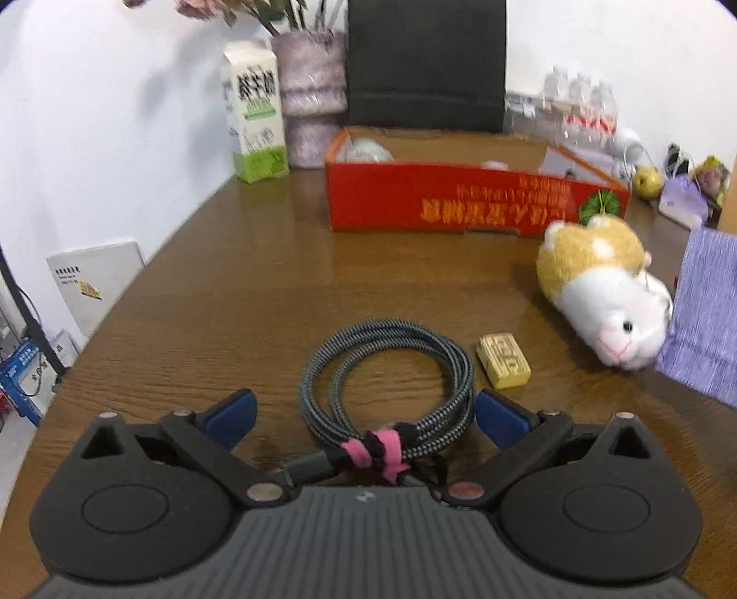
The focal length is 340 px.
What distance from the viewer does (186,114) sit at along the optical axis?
0.553 metres

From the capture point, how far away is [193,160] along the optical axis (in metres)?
0.616

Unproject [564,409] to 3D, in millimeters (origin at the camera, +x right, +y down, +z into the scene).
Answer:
(108, 56, 159)

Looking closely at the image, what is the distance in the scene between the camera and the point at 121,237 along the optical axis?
27.92 inches

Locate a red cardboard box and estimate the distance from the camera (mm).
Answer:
(460, 202), 302 mm

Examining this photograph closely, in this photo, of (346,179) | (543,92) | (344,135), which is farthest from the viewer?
(543,92)

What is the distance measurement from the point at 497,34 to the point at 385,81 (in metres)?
0.204

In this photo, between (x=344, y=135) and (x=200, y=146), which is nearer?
(x=344, y=135)

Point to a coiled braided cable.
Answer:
(386, 382)

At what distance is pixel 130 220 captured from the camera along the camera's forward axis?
68.5 centimetres

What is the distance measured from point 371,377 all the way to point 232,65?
1.530ft

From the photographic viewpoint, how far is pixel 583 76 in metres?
0.475

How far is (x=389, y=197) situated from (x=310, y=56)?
1.038ft

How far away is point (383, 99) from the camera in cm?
47.1

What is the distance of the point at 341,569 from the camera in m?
0.039

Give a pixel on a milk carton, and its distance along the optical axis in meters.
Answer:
(253, 111), 0.429 meters

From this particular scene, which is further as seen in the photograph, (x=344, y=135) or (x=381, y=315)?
(x=344, y=135)

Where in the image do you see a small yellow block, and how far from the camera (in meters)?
(503, 361), 0.176 meters

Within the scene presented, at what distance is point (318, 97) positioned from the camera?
45.5cm

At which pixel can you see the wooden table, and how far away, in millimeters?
(222, 285), 264 millimeters

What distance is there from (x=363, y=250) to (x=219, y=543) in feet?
0.902

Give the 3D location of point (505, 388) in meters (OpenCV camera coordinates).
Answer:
(0.076, 0.044, 0.173)
